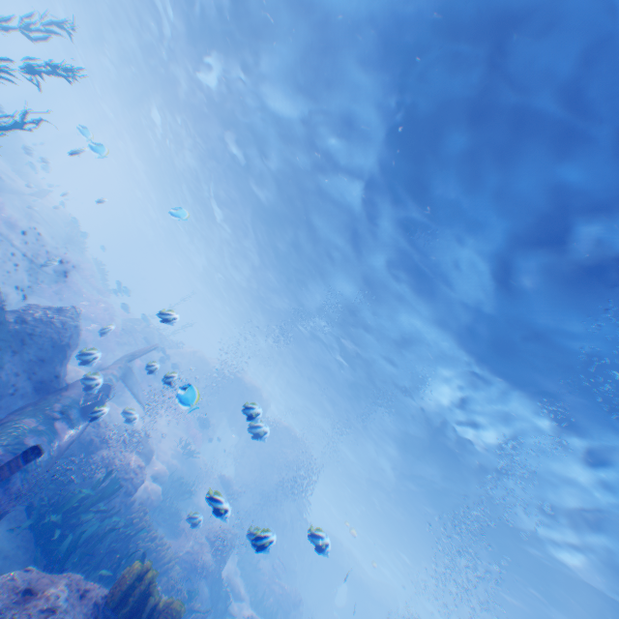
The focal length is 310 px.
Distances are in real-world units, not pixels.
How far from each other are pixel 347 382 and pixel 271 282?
9.66 metres

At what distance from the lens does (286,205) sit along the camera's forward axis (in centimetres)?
1703

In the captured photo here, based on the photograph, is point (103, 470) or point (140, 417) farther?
point (140, 417)

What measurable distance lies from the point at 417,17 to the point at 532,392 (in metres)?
11.6

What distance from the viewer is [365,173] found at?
38.0 ft

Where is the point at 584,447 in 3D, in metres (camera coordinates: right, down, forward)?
(8.95, 4.48, 10.07)

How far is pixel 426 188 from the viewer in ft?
32.6

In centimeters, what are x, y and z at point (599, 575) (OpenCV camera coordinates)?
(1161, 1068, 1241)

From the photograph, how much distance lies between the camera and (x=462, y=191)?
9.05m

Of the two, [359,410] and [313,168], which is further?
[359,410]

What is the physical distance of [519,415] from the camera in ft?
37.8

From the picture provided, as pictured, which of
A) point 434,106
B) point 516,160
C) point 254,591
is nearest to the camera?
point 516,160

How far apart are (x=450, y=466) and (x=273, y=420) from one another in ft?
58.0

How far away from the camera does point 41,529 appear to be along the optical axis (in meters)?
6.23

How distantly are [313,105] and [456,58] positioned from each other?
578cm

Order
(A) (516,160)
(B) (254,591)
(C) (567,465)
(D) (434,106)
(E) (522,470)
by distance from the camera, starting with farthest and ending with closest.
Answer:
(B) (254,591)
(E) (522,470)
(C) (567,465)
(D) (434,106)
(A) (516,160)

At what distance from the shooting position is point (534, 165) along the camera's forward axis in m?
7.40

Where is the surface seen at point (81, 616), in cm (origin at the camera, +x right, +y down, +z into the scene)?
(-321, 432, 436)

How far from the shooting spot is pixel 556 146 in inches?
272

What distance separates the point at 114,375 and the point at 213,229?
70.6ft

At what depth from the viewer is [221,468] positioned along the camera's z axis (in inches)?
1677

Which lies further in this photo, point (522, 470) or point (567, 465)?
point (522, 470)

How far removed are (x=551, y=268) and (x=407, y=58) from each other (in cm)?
687
